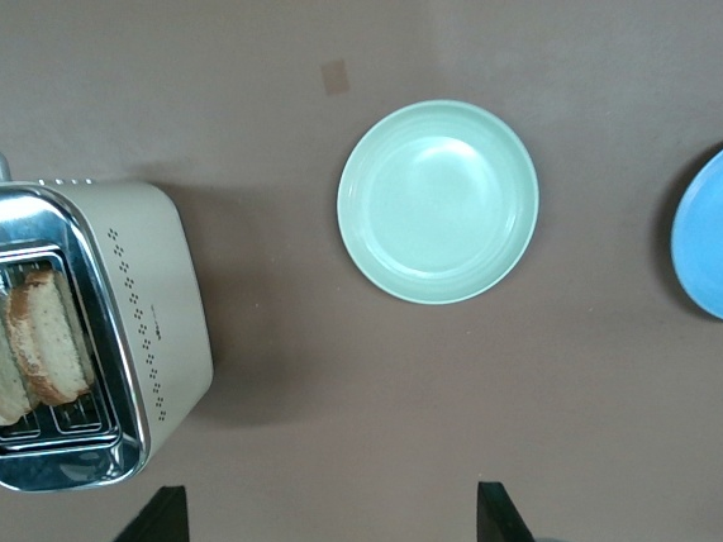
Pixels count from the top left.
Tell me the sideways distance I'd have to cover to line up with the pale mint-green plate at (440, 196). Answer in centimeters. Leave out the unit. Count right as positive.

8.6

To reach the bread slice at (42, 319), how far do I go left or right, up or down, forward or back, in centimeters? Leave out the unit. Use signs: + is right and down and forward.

[-21.6, -3.9, 18.0]

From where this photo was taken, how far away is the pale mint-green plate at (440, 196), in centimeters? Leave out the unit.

50.5

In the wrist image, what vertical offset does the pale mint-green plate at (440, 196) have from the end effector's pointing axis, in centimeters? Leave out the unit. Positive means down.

-14.7

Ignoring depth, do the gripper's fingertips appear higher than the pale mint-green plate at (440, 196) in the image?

no

